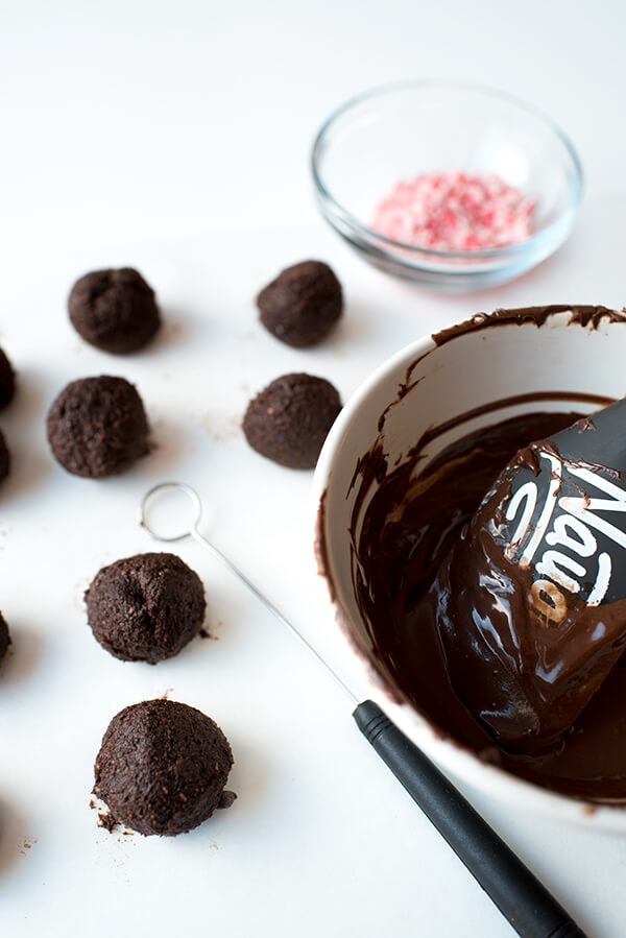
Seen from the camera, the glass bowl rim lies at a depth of 498 millimetres.
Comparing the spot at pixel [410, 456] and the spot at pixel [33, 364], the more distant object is the spot at pixel [33, 364].
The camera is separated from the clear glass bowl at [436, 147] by 563 millimetres.
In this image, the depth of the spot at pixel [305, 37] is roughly 604 millimetres.
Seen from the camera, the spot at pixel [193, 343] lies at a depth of 506 millimetres.
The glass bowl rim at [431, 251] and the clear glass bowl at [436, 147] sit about 84 millimetres from each other.
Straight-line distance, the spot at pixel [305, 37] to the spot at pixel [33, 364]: 205 millimetres.
